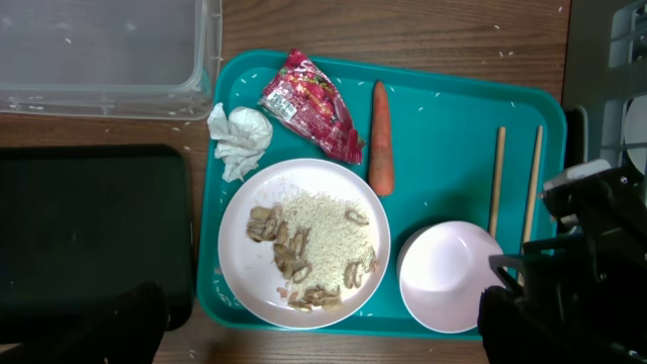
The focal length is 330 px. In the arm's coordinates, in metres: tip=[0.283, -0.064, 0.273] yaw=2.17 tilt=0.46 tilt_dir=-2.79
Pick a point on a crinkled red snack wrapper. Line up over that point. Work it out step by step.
Crinkled red snack wrapper: at (301, 100)
Where the gripper would land: (293, 211)
Error right in the image ~ 0.007 m
Error up in the image ~ 0.121 m
Image right, in the arm's axes = (cos(yaw), sin(yaw)) = (cos(2.17), sin(2.17)) = (-0.564, 0.826)
Image up, in the arm's axes = (-sin(yaw), cos(yaw)) = (-0.826, -0.564)
Move = error right * image right + error up * image up = 0.007 * (-0.564, 0.826) + 0.121 * (-0.826, -0.564) = (-0.104, -0.062) m
New position = tip + move = (0.283, -0.064) + (-0.104, -0.062) = (0.179, -0.126) m
Distance to move = sqrt((-0.104)**2 + (-0.062)**2) = 0.121 m
Lined up before the move (within 0.02 m)? 0.121 >= 0.02, so no
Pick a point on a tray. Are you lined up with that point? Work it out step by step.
Tray: at (443, 131)
Where the gripper would land: (293, 211)
Error right in the image ~ 0.177 m
Error up in the image ~ 0.094 m
Image right, in the arm's axes = (cos(yaw), sin(yaw)) = (cos(2.17), sin(2.17)) = (-0.564, 0.826)
Image up, in the arm's axes = (-sin(yaw), cos(yaw)) = (-0.826, -0.564)
Move = error right * image right + error up * image up = 0.177 * (-0.564, 0.826) + 0.094 * (-0.826, -0.564) = (-0.177, 0.093) m
New position = tip + move = (0.283, -0.064) + (-0.177, 0.093) = (0.106, 0.029) m
Distance to move = sqrt((-0.177)**2 + 0.093**2) = 0.200 m
Lined up (within 0.02 m)? 0.200 >= 0.02, so no
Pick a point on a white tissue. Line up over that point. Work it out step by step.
White tissue: at (241, 132)
Where the gripper would land: (293, 211)
Error right in the image ~ -0.054 m
Error up in the image ~ 0.082 m
Image right, in the arm's axes = (cos(yaw), sin(yaw)) = (cos(2.17), sin(2.17)) = (-0.564, 0.826)
Image up, in the arm's axes = (-sin(yaw), cos(yaw)) = (-0.826, -0.564)
Move = error right * image right + error up * image up = -0.054 * (-0.564, 0.826) + 0.082 * (-0.826, -0.564) = (-0.037, -0.091) m
New position = tip + move = (0.283, -0.064) + (-0.037, -0.091) = (0.246, -0.155) m
Distance to move = sqrt((-0.037)**2 + (-0.091)**2) = 0.098 m
Lined up before the move (within 0.02 m)? 0.098 >= 0.02, so no
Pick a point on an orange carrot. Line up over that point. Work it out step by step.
Orange carrot: at (380, 167)
Where the gripper would land: (293, 211)
Error right in the image ~ 0.093 m
Error up in the image ~ 0.050 m
Image right, in the arm's axes = (cos(yaw), sin(yaw)) = (cos(2.17), sin(2.17)) = (-0.564, 0.826)
Image up, in the arm's axes = (-sin(yaw), cos(yaw)) = (-0.826, -0.564)
Move = error right * image right + error up * image up = 0.093 * (-0.564, 0.826) + 0.050 * (-0.826, -0.564) = (-0.094, 0.049) m
New position = tip + move = (0.283, -0.064) + (-0.094, 0.049) = (0.189, -0.015) m
Distance to move = sqrt((-0.094)**2 + 0.049**2) = 0.106 m
Lined up before the move (within 0.02 m)? 0.106 >= 0.02, so no
